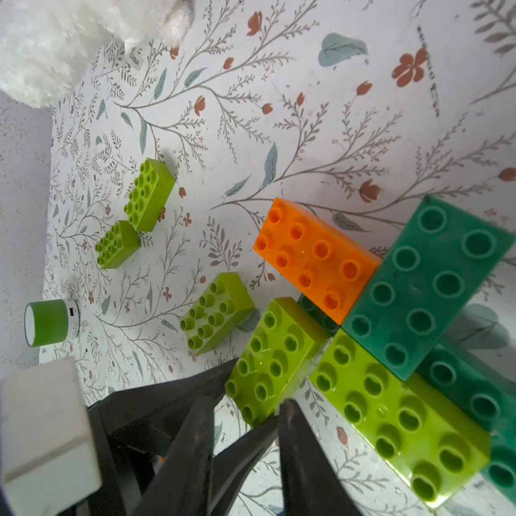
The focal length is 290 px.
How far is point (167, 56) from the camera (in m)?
0.297
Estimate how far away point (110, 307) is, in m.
0.381
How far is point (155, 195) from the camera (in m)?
0.282
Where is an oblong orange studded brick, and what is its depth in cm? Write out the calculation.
Pixel: (322, 262)
Edges: (293, 284), (331, 226)
Size in the image = √((331 - 293)² + (284 - 226)²) = 69 px
Real size ≈ 3.3 cm
Distance from the camera = focal length · real size / size in the image = 290 · 3.3 / 69 = 13.9 cm
